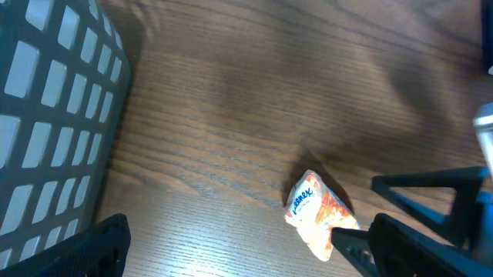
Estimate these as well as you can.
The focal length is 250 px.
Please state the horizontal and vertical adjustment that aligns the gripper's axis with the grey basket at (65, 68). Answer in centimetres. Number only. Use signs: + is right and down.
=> -10.9, -4.5
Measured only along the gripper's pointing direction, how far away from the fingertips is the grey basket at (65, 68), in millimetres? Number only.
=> 82
